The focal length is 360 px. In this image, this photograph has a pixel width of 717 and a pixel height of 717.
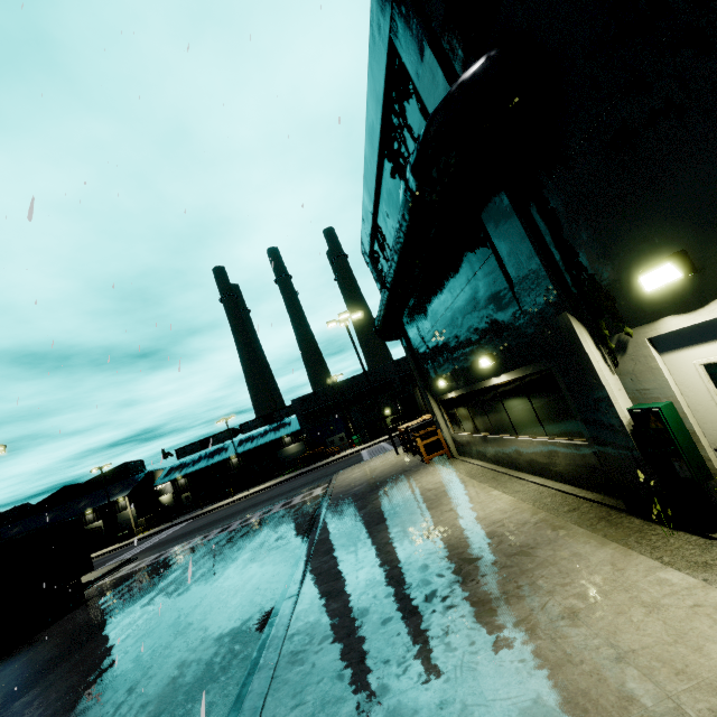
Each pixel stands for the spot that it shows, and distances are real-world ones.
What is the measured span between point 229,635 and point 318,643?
3317 mm

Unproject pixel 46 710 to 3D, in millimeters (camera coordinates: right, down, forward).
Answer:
(-6351, 7171, 7297)

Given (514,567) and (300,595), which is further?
(300,595)

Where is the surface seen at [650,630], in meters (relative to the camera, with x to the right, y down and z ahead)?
(2.73, 2.54, 3.35)

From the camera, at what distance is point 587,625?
369 cm

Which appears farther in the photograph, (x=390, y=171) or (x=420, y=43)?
(x=390, y=171)

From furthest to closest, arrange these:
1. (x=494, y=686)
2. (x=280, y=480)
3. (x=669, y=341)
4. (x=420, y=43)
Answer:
1. (x=280, y=480)
2. (x=420, y=43)
3. (x=669, y=341)
4. (x=494, y=686)

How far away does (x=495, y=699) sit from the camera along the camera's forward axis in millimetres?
3270

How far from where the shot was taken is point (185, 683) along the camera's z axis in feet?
20.4

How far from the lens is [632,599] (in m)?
3.79

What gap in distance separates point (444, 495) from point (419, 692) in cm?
679

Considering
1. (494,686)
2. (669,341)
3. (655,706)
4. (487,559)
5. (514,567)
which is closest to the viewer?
(655,706)

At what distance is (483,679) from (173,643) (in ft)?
25.7

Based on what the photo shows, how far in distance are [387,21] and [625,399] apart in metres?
8.40

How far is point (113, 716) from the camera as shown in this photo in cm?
608

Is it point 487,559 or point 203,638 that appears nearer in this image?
point 487,559

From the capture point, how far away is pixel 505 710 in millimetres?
3125

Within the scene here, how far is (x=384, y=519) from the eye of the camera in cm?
1023

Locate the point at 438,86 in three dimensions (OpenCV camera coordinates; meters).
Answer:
(1.45, -4.91, 6.47)

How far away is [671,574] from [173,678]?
26.6ft

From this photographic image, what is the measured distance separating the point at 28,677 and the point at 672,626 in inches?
585

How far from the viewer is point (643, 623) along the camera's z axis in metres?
3.45

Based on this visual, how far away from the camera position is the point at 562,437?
7.36m
